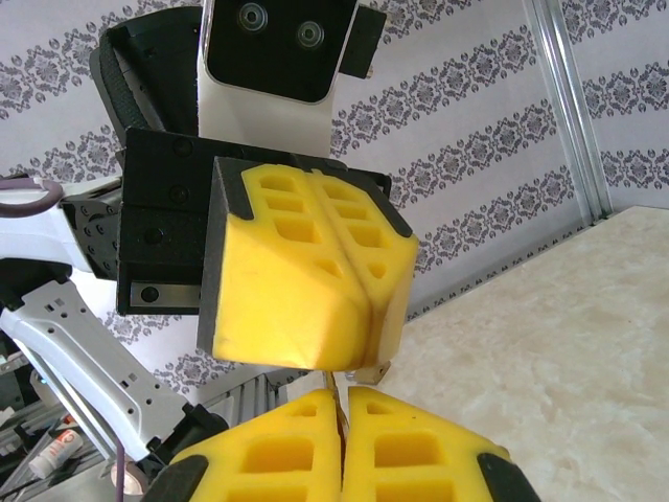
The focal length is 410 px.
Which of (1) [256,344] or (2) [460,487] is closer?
(2) [460,487]

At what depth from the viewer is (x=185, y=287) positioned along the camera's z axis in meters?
0.150

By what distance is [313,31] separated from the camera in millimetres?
130

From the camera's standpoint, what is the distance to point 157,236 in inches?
5.40

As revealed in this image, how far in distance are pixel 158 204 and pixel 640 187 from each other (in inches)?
32.87

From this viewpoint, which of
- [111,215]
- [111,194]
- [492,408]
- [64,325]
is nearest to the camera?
[111,215]

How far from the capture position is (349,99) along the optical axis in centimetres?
69.9

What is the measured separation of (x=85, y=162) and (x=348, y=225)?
0.695 m

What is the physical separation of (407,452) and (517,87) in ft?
2.682

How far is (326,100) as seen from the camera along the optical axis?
146 mm

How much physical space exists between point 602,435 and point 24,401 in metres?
1.385

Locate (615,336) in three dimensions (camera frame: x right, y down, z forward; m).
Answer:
(0.330, 0.095, 0.479)

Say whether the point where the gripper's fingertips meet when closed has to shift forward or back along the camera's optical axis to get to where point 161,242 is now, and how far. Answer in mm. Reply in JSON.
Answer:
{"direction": "forward", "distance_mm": 44}

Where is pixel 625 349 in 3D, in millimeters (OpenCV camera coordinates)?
(324, 105, 453)

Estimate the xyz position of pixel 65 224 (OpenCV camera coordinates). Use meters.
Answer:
(-0.180, -0.021, 0.271)

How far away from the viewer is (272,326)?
0.284 ft

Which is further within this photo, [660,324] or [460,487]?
[660,324]

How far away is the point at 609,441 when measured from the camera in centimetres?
36.8

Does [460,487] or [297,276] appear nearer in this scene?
[460,487]

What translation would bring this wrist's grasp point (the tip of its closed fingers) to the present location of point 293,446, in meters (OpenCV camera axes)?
(-0.008, -0.002, -0.022)

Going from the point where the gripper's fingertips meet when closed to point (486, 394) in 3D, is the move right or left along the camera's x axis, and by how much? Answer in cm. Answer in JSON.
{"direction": "right", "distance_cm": 17.9}

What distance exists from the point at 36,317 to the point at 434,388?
0.455 metres

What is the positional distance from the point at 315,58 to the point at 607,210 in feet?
2.803

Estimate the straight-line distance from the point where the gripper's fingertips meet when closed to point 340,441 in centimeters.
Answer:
2.6

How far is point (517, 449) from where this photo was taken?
402 millimetres

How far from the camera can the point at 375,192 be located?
128 mm

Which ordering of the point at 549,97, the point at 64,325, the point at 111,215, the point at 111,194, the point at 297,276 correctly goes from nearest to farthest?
the point at 297,276, the point at 111,215, the point at 111,194, the point at 64,325, the point at 549,97
